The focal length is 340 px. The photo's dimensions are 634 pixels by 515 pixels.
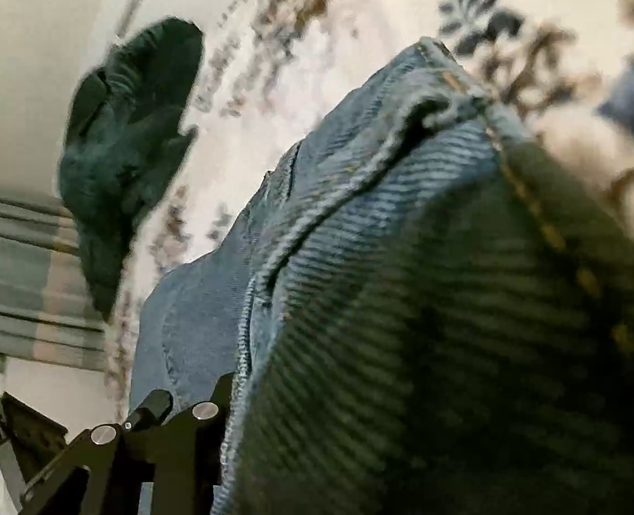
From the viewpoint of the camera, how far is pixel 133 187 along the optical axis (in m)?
1.05

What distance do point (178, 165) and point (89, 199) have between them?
489mm

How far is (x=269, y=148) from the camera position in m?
0.47

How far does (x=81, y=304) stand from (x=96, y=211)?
0.94 meters

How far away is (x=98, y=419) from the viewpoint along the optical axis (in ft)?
4.43

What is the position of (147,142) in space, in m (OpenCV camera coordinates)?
(-0.581, -0.394, 1.031)

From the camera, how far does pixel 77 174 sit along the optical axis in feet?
3.52

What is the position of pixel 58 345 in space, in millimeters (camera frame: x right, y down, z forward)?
(-1456, 493, 1495)

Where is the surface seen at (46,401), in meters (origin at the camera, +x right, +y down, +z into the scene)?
(-1.396, 0.742, 1.249)

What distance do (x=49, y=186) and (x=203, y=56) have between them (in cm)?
145.1

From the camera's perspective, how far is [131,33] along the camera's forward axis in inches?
49.72

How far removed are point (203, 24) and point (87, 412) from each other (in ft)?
6.76

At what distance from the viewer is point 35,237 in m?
1.65

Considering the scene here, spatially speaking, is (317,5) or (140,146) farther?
(140,146)

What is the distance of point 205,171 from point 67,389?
156.5cm

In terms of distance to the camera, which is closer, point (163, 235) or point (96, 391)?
point (163, 235)

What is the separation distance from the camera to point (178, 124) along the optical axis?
43.33 inches

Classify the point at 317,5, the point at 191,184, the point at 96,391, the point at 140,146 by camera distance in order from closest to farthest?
1. the point at 317,5
2. the point at 191,184
3. the point at 140,146
4. the point at 96,391

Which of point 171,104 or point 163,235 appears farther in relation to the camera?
point 171,104

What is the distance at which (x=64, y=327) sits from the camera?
1568 millimetres

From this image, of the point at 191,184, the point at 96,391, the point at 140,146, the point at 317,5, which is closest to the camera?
the point at 317,5

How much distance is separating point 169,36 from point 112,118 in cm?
47.0

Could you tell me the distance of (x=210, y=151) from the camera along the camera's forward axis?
71.1 cm
